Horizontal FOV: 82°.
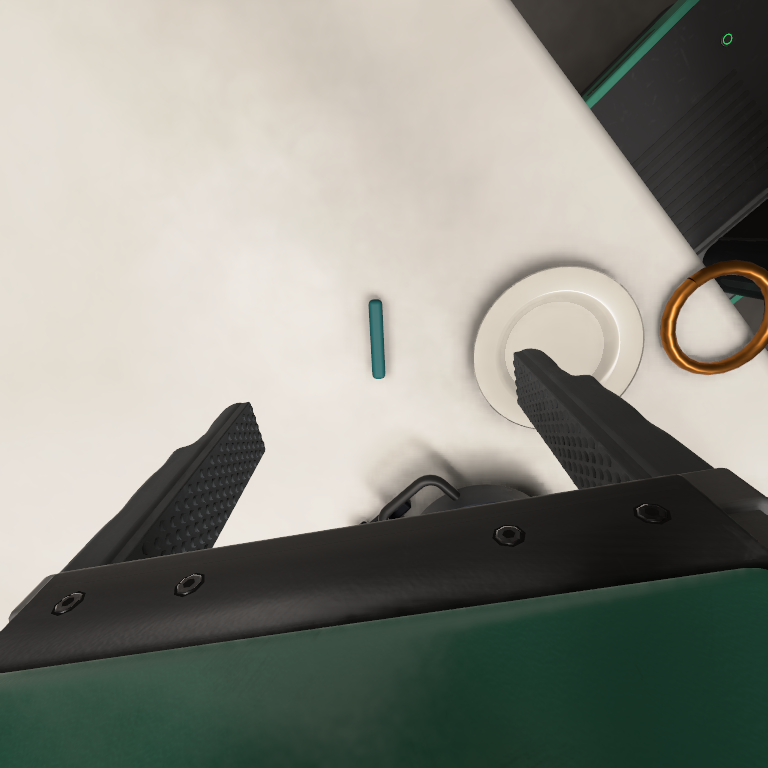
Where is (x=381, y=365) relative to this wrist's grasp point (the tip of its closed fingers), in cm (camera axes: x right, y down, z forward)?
(-0.2, -2.5, 20.9)

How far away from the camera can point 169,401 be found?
0.420 meters

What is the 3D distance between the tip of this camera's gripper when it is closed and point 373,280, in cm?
21.9

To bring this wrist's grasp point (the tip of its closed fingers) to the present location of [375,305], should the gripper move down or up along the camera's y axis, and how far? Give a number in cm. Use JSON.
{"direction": "up", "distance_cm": 7.5}

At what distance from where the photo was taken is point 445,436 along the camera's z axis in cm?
43.1

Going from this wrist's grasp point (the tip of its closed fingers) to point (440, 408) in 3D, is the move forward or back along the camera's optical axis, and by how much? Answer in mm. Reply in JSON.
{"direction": "forward", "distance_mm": 236}

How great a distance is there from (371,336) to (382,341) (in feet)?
0.035

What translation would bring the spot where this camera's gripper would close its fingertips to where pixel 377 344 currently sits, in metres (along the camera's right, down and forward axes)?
(-0.006, -0.043, 0.202)

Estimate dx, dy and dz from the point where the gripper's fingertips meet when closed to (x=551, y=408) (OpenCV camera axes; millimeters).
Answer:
(52, 0, -50)

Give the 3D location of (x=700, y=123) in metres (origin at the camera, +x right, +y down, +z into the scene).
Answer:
(0.577, -0.475, 0.800)

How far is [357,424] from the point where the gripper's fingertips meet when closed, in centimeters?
24.5

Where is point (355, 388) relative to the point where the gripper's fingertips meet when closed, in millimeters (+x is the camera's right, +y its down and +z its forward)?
(-27, -4, 229)

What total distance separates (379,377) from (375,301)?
0.225ft

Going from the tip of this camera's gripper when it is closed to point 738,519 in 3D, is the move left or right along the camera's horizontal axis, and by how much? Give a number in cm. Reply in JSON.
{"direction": "right", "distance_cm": 6.0}

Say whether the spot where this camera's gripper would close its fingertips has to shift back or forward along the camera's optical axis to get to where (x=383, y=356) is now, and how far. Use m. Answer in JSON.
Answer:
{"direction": "forward", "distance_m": 0.208}

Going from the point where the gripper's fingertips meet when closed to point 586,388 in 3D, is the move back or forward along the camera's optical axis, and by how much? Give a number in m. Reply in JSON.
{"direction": "back", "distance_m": 0.054}

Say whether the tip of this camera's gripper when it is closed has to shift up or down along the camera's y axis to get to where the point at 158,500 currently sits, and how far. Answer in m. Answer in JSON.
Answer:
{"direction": "down", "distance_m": 0.024}

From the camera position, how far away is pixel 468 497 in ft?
1.369

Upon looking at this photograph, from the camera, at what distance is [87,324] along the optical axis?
1.295 ft
